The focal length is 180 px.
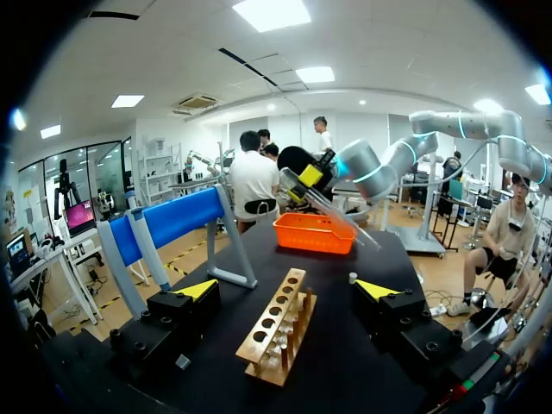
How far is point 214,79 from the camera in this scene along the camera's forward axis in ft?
7.69

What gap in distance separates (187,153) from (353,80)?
15.724 feet

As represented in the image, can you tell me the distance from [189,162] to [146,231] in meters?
2.86

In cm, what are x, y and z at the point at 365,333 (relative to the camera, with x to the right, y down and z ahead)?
(16.6, 24.4, 29.7)

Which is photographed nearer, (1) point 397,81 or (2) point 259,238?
(2) point 259,238

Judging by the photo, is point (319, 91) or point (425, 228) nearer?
point (425, 228)

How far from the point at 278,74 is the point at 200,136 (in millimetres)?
3743

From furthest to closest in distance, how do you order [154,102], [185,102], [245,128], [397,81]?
1. [245,128]
2. [185,102]
3. [154,102]
4. [397,81]

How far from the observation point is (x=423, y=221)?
78.34 inches

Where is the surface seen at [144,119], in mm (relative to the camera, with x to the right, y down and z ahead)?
(-3528, -2426, 3089)

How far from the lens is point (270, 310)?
0.943 ft

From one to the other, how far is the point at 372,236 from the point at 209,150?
6199mm

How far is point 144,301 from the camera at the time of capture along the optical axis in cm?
117.8

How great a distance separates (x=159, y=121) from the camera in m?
3.52

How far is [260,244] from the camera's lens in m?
0.70

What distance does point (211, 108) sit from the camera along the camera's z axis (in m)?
3.93

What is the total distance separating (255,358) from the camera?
0.19 metres

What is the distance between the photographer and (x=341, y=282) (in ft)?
1.55

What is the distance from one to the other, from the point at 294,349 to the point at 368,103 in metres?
4.93

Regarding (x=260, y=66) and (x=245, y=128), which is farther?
(x=245, y=128)

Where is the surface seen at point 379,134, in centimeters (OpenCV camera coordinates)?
(272.4, -233.2, 439.3)

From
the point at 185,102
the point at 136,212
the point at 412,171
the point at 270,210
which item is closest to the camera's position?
the point at 136,212

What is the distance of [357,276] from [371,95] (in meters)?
4.04
